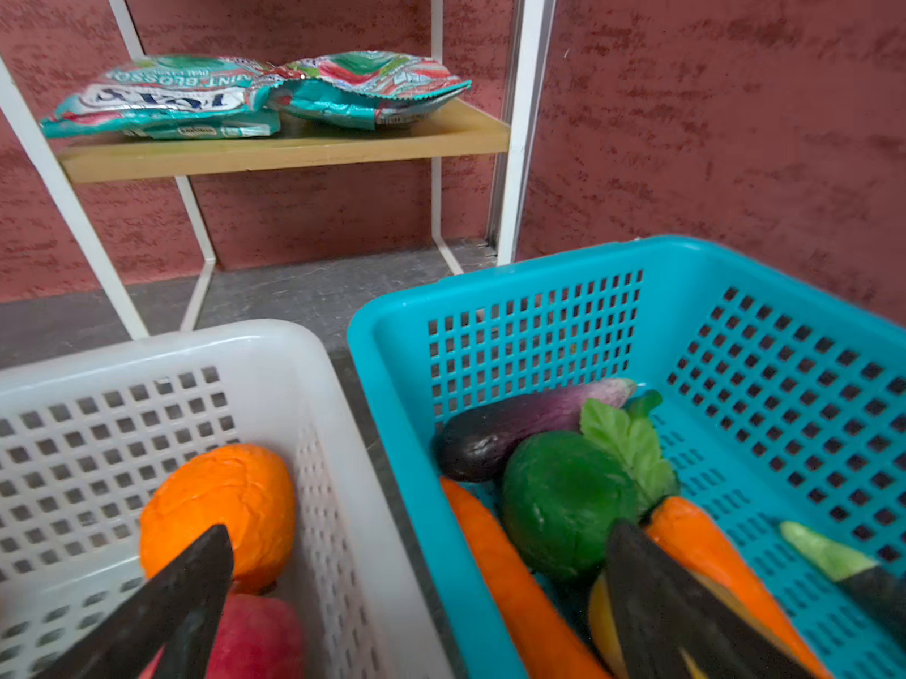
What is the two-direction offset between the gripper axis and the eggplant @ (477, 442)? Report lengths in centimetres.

4.0 right, 6.7 down

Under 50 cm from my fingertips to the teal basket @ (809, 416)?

yes

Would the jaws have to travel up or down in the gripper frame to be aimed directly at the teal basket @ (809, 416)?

down

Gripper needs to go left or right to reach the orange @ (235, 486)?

left

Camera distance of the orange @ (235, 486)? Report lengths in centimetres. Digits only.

17.1

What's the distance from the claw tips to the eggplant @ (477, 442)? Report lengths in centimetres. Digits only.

13.3

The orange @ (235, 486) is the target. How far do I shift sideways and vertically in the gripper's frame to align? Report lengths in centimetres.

7.8 left, 4.8 down

